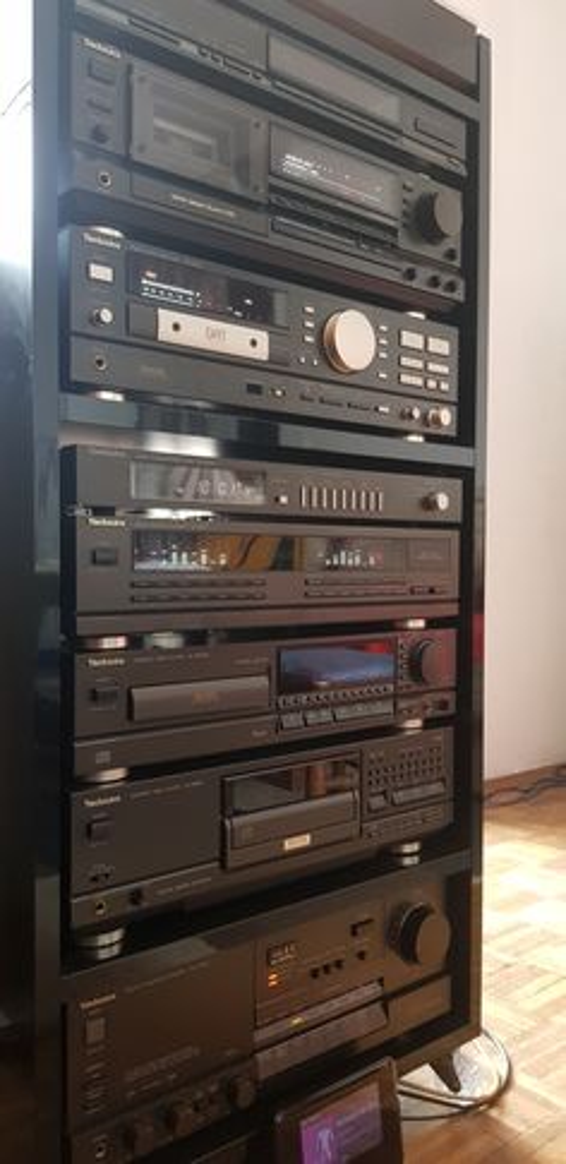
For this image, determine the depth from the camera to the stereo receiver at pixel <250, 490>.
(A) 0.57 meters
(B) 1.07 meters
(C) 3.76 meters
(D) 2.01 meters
(B)
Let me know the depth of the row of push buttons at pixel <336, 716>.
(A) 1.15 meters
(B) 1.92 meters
(A)
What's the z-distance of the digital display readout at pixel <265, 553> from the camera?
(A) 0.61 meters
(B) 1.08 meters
(B)
